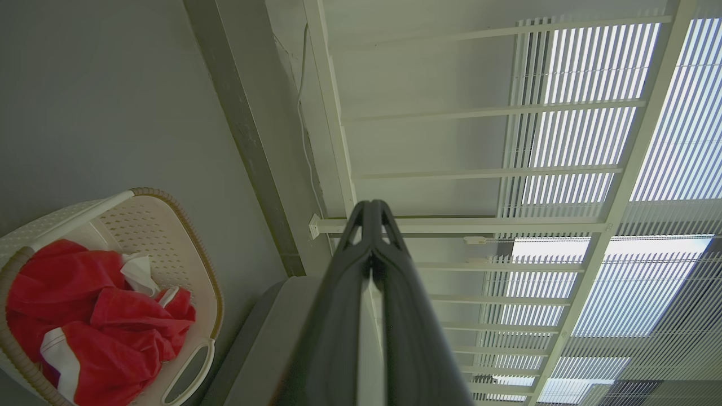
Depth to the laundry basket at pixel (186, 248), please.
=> 0.424 m
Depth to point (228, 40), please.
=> 0.589 m
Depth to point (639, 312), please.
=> 1.159 m
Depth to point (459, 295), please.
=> 1.182 m
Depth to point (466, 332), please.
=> 1.272 m
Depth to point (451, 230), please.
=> 0.930 m
